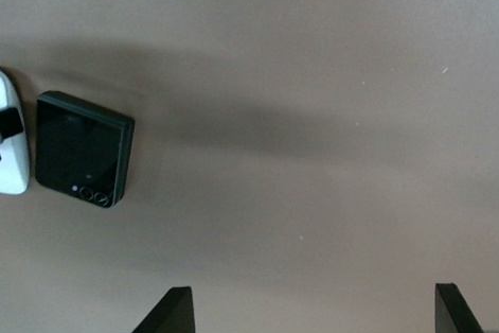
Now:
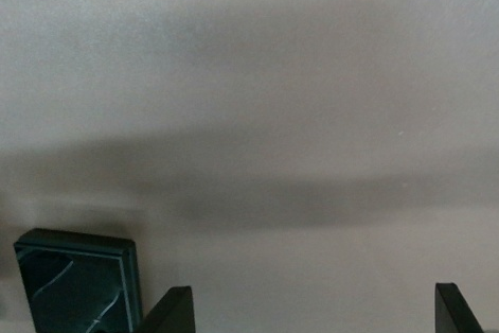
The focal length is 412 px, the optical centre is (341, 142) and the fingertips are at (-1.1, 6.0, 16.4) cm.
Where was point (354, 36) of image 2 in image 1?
[345, 2]
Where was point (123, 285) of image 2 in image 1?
[118, 152]
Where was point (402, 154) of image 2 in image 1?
[361, 99]
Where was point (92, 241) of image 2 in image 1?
[102, 111]
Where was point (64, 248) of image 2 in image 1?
[78, 110]
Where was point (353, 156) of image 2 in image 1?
[324, 93]
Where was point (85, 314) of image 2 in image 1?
[80, 169]
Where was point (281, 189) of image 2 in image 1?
[262, 107]
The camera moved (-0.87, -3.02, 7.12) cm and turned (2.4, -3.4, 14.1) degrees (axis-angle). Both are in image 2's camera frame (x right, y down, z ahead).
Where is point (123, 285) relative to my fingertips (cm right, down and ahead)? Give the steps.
Match in image 1: (118, 152)
Lens distortion: small
Corrected for the turn = (118, 152) rotated by (-2.4, 3.4, -14.1) degrees = (158, 218)
Disparity in y = 218 - 285 = -67 px
Pixels from centre = 218 - 142 = 76 px
Depth = (focal length × move down - pixels from centre × move ahead) / disparity = (412 × (-3.02) - 76 × 7.12) / (-67) = (-1244.24 - 541.12) / (-67) = -1785.36 / (-67) = 26.6 cm
Right of the camera ≈ -14.3 cm
Down from the camera ≈ 9.4 cm
Offset = (right, down, depth) - fingertips = (-14.3, 9.4, 26.6) - (-1.1, 6.0, 16.4) = (-13.2, 3.4, 10.2) cm
Would the fingertips close on that exact spot? no
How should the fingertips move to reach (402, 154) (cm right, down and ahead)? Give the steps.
Match in image 1: (361, 99)
Lens distortion: small
Corrected for the turn = (361, 99) rotated by (-2.4, 3.4, -14.1) degrees = (376, 110)
Disparity in y = 110 - 154 = -44 px
Pixels from centre = 110 - 142 = -32 px
Depth = (focal length × move down - pixels from centre × move ahead) / disparity = (412 × (-3.02) - (-32) × 7.12) / (-44) = (-1244.24 - (-227.84)) / (-44) = -1016.4 / (-44) = 23.1 cm
Right of the camera = (x - centre x) × depth / focal length = (402 - 341) × 23.1 / 412 = 3.4 cm
Down from the camera = (y - centre y) × depth / focal length = (154 - 142) × 23.1 / 412 = 0.7 cm
Offset = (right, down, depth) - fingertips = (3.4, 0.7, 23.1) - (-1.1, 6.0, 16.4) = (4.5, -5.3, 6.7) cm
Would the fingertips close on that exact spot? no
